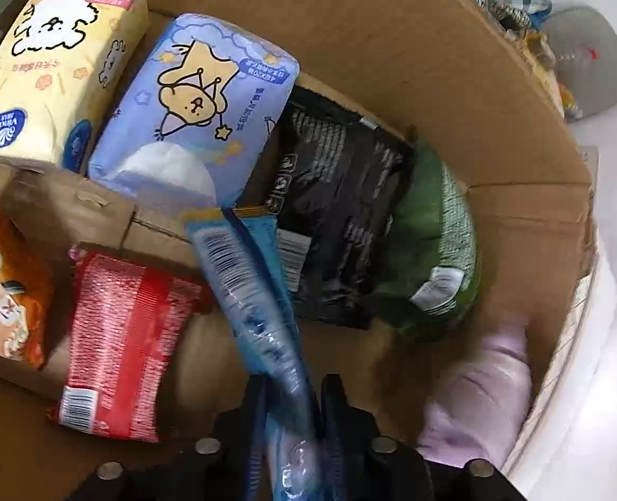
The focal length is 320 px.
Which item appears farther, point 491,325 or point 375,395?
point 375,395

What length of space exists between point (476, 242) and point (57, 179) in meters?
0.23

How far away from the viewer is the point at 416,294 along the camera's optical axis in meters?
0.15

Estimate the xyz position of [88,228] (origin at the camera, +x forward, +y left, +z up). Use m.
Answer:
(0.137, 0.111, 0.015)

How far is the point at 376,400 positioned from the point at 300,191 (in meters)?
0.16

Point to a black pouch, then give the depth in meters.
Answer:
[331,215], 0.164 meters

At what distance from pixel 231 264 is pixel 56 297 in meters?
0.11

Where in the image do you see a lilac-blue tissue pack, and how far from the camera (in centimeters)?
(194, 104), 12.6 centimeters

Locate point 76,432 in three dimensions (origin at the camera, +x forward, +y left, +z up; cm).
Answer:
(11.8, 12.4, -9.2)

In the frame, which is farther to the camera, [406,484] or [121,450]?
[121,450]

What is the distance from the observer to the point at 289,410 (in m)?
0.10

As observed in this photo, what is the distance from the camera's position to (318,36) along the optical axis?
136 millimetres

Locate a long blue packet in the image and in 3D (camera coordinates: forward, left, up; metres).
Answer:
(259, 320), at (0.110, 0.017, -0.024)

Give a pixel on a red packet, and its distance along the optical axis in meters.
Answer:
(126, 346), 0.122 meters

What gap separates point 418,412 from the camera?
18.4cm

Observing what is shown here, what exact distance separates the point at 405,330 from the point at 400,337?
46 millimetres

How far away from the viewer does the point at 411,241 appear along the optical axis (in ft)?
0.56

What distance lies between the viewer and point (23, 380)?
0.12 meters

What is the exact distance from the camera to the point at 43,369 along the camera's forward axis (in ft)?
0.42

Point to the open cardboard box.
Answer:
[394,14]

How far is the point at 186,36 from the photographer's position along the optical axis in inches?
4.53

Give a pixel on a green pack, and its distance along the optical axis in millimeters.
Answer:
(436, 252), 161 millimeters

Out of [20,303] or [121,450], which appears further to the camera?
[121,450]
